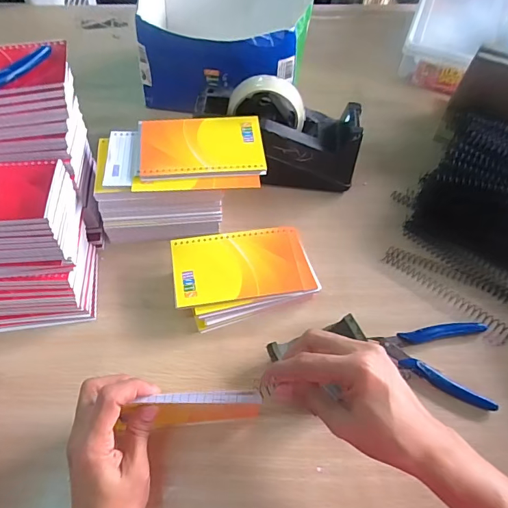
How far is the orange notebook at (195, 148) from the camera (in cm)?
43.9
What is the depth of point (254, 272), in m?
0.429
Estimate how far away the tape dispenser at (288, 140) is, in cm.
50.0
